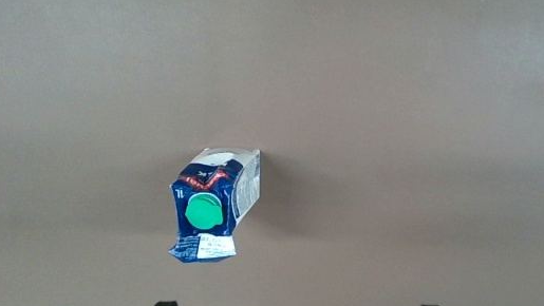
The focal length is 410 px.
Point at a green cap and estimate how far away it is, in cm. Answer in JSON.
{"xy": [204, 207], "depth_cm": 37.5}
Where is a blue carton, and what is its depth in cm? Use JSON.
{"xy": [216, 190], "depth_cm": 38.9}
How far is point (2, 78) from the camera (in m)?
0.526
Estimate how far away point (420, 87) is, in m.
0.550
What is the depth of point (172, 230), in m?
0.581
